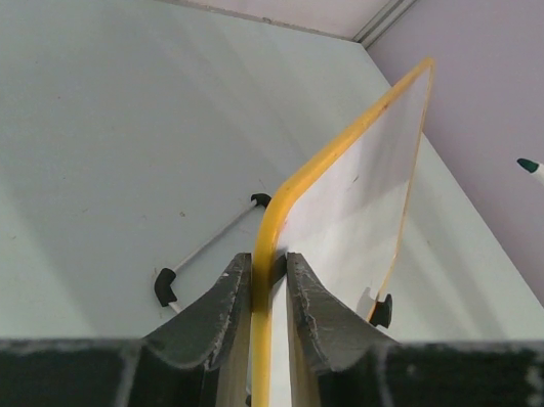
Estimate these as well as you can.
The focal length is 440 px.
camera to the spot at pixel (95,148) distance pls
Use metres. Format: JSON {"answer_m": 0.324}
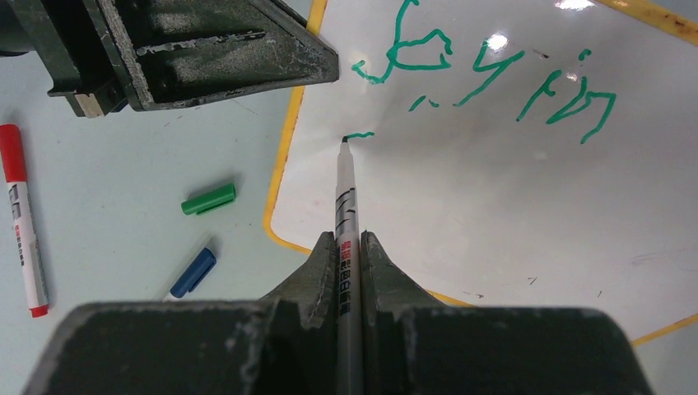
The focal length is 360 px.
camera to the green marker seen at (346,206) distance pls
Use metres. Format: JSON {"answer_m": 0.146}
